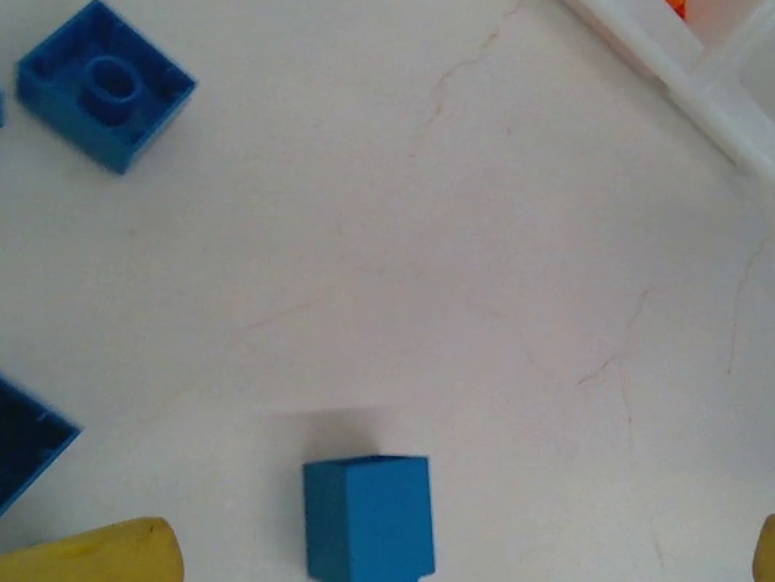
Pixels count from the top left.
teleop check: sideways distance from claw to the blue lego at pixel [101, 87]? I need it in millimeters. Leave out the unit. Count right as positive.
-103
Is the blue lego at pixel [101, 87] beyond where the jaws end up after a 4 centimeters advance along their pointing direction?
yep
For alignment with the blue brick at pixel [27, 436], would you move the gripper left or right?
left
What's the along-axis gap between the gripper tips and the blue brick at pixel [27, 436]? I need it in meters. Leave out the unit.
0.031
